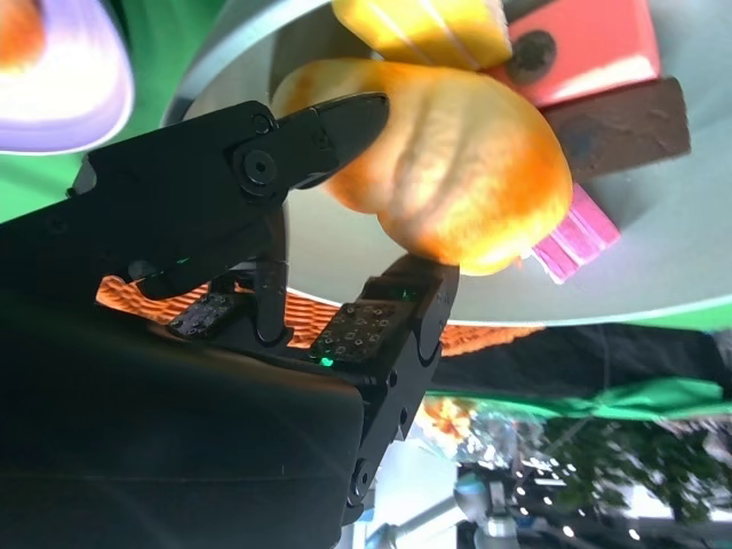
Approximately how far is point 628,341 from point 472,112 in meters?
0.948

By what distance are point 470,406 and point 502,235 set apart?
2.765 ft

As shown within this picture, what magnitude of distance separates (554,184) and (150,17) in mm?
160

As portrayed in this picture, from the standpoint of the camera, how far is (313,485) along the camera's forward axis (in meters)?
0.069

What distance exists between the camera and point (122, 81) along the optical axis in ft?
0.613

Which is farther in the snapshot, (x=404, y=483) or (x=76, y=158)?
(x=404, y=483)

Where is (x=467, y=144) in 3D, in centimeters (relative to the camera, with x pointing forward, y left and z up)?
(11.3, -2.4, 3.3)

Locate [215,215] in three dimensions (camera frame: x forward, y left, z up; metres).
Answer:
(0.074, 0.026, 0.010)

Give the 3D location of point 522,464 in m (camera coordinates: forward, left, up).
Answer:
(1.029, -0.352, -0.446)

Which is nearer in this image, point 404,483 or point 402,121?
point 402,121

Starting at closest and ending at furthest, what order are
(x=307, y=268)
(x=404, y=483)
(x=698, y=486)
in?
(x=307, y=268), (x=404, y=483), (x=698, y=486)

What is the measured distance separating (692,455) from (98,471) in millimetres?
4769

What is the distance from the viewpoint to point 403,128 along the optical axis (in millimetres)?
112

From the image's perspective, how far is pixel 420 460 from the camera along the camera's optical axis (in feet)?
6.113

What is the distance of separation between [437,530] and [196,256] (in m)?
1.658

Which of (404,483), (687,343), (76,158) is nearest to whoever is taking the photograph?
(76,158)

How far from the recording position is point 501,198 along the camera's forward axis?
0.116m

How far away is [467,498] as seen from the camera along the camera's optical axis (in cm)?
140.0

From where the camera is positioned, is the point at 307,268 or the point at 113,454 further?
the point at 307,268

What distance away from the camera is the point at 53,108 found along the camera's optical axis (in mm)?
213

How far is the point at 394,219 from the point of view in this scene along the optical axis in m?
0.124

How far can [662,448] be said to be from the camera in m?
3.719

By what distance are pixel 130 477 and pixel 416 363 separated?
7.2 centimetres
